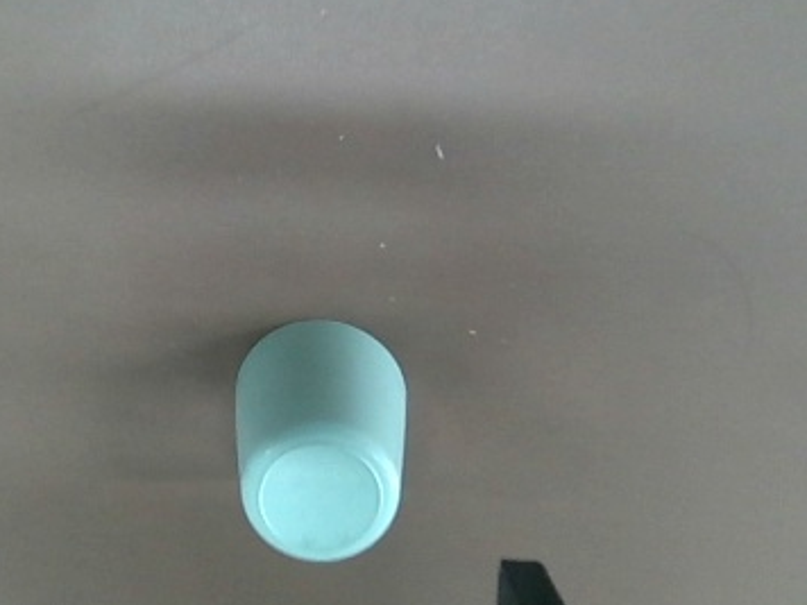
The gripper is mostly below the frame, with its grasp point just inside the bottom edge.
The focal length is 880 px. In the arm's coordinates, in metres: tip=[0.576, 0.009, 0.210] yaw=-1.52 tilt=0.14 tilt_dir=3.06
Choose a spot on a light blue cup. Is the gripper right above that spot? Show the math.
Light blue cup: pixel (318, 384)
Where the gripper would land: (285, 278)
Error right in the picture ≈ 0.014 m
Error up in the picture ≈ -0.026 m
Picture right, in the arm's axes = (cos(yaw), sin(yaw)) = (cos(-1.52), sin(-1.52)) = (0.051, -0.999)
Picture up, in the arm's axes = (-sin(yaw), cos(yaw)) = (0.999, 0.051)
Move = error right × picture right + error up × picture up = 0.014 × (0.051, -0.999) + (-0.026) × (0.999, 0.051) = (-0.025, -0.015) m
Target = tip + move = (0.576, 0.009) + (-0.025, -0.015) = (0.551, -0.006) m
Length of the move = √((-0.025)² + (-0.015)²) = 0.029 m
Lined up (within 0.02 m)? 0.029 ≥ 0.02, so no
